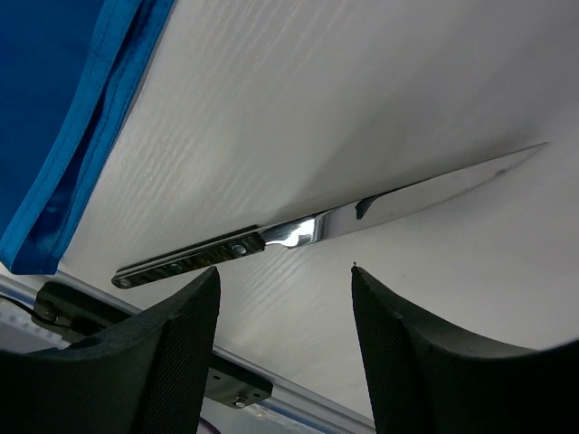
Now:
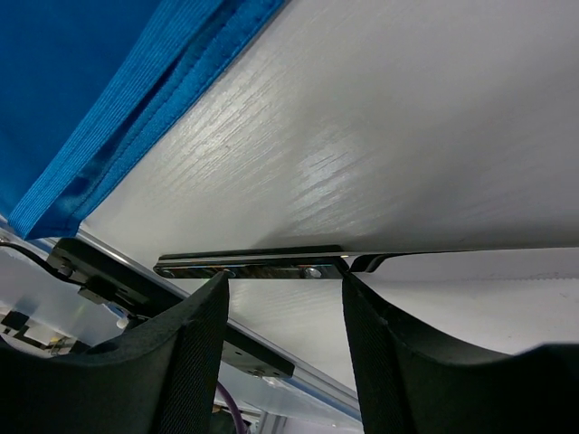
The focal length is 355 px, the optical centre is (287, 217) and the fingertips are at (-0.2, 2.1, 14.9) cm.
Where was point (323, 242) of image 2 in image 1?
[244, 225]
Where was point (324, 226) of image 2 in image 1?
[246, 209]
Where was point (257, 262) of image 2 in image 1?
[199, 253]
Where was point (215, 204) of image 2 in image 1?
[159, 215]
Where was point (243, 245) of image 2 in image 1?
[184, 243]
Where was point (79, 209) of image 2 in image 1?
[56, 246]
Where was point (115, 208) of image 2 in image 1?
[84, 240]
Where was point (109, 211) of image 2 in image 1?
[79, 244]
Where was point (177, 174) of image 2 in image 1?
[125, 193]
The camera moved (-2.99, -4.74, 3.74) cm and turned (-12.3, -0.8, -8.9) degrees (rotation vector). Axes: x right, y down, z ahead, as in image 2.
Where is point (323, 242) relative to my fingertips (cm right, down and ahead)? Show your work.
Match in image 1: (244, 225)
Lens distortion: small
Without the rotation = (244, 225) rotated by (12.3, 0.8, 8.9) degrees = (253, 142)
Disparity in y = 142 - 242 = -100 px
Pixels from centre = 142 - 217 = -75 px
Depth = (focal length * move down - pixels from centre * move ahead) / disparity = (355 * (-4.74) - (-75) * 3.74) / (-100) = (-1682.7 - (-280.5)) / (-100) = -1402.2 / (-100) = 14.0 cm
Right of the camera = (x - centre x) * depth / focal length = (323 - 287) * 14.0 / 355 = 1.4 cm
Down from the camera = (y - centre y) * depth / focal length = (242 - 217) * 14.0 / 355 = 1.0 cm
Offset = (right, down, depth) - fingertips = (1.4, 1.0, 14.0) - (-0.2, 2.1, 14.9) = (1.6, -1.1, -0.9) cm
Between the fingers? maybe
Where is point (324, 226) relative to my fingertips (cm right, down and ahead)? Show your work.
Match in image 1: (246, 209)
Lens distortion: small
Without the rotation = (246, 209) rotated by (12.3, 0.8, 8.9) degrees = (258, 125)
Disparity in y = 125 - 226 = -101 px
Pixels from centre = 125 - 217 = -92 px
Depth = (focal length * move down - pixels from centre * move ahead) / disparity = (355 * (-4.74) - (-92) * 3.74) / (-101) = (-1682.7 - (-344.08)) / (-101) = -1338.62 / (-101) = 13.3 cm
Right of the camera = (x - centre x) * depth / focal length = (324 - 287) * 13.3 / 355 = 1.4 cm
Down from the camera = (y - centre y) * depth / focal length = (226 - 217) * 13.3 / 355 = 0.3 cm
Offset = (right, down, depth) - fingertips = (1.4, 0.3, 13.3) - (-0.2, 2.1, 14.9) = (1.6, -1.8, -1.6) cm
Between the fingers? no
